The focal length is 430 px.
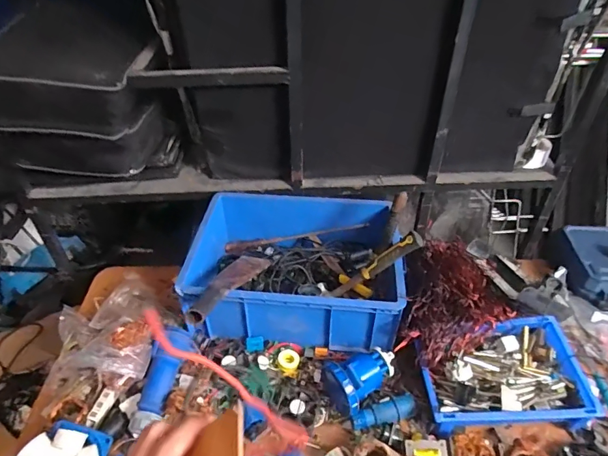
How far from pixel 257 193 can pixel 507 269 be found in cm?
67.0

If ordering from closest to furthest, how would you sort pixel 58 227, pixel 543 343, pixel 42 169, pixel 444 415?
pixel 444 415, pixel 543 343, pixel 42 169, pixel 58 227

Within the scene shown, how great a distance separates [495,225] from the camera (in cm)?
168.9

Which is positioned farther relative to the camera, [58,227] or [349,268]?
[58,227]

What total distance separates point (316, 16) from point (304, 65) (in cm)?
10.6

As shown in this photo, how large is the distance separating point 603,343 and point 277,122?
0.936 m

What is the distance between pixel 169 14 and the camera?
3.246ft

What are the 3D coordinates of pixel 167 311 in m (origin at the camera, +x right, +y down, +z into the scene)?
(-0.329, 0.202, 1.039)

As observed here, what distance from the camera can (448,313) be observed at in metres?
0.894

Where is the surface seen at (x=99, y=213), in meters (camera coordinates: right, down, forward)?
(-0.885, -0.063, 1.861)

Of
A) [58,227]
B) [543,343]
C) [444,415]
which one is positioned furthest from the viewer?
[58,227]

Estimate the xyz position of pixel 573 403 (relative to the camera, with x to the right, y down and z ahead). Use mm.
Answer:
(521, 339, 831)

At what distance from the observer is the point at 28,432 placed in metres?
0.821

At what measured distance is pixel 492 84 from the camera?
1039 millimetres

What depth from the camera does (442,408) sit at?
2.659ft

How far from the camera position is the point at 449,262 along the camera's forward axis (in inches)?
36.54

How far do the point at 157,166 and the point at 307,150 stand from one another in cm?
40.5

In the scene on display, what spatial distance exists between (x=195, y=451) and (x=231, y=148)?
3.202ft

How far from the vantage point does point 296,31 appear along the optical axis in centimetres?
93.9

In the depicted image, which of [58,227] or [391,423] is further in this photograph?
[58,227]

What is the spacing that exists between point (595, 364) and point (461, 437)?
0.379 m

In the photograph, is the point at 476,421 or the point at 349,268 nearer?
the point at 476,421

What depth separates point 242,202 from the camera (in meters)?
1.205
